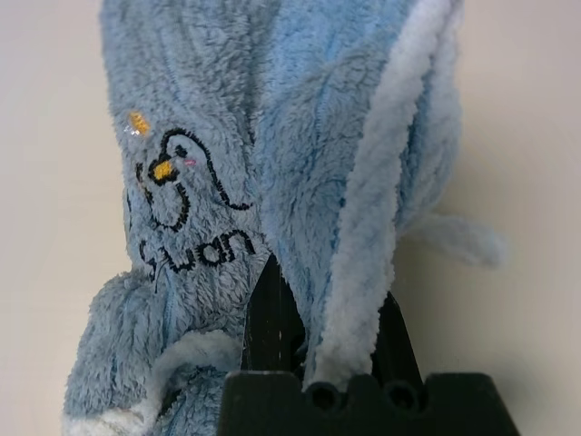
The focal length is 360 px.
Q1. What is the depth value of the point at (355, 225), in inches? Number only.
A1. 3.1

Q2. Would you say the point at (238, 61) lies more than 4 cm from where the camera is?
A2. Yes.

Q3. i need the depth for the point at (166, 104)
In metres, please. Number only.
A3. 0.086

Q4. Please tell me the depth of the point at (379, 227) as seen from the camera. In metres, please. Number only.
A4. 0.077

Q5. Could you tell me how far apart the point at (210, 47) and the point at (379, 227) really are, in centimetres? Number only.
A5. 5.8

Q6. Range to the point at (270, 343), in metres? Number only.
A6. 0.080

